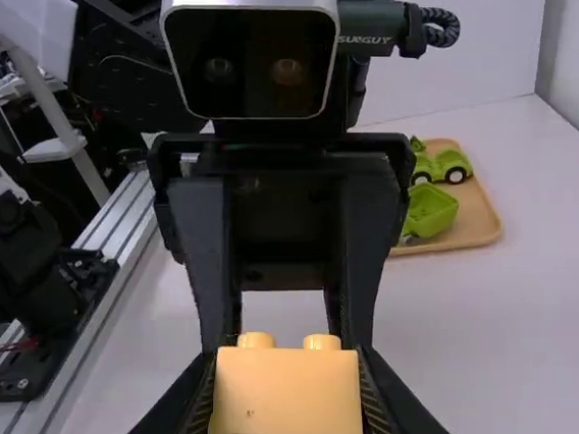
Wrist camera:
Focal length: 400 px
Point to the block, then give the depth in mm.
x=287, y=398, 83 mm
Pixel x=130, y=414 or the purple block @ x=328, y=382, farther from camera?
I can't spot any purple block.
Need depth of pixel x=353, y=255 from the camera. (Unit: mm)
About 125 mm.
